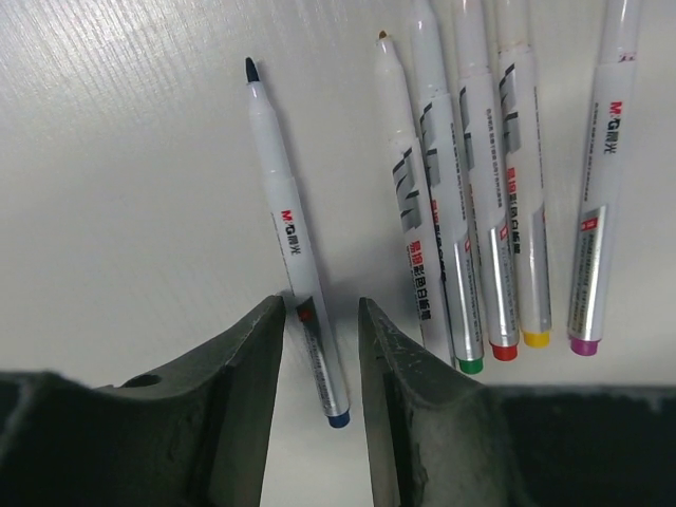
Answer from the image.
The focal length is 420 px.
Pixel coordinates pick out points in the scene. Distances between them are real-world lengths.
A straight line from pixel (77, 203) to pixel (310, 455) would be 133 millimeters long.
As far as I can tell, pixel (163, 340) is 155 millimeters from the camera.
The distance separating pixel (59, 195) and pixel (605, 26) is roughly 175 millimeters.
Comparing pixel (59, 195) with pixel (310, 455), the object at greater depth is pixel (310, 455).
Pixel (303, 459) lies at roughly 177 millimeters from the camera.
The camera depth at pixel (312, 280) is 144 millimeters.
